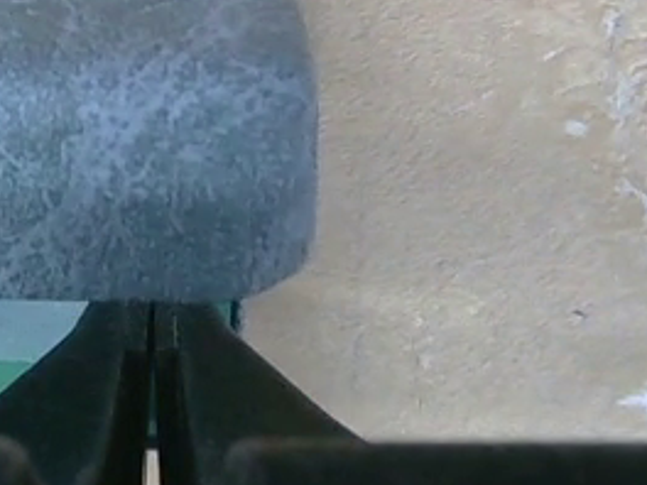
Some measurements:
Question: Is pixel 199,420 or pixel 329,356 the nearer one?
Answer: Pixel 199,420

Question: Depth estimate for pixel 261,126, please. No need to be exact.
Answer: ~6 cm

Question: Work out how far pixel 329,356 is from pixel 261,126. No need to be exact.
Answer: ~11 cm

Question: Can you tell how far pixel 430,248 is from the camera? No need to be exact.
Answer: ~16 cm

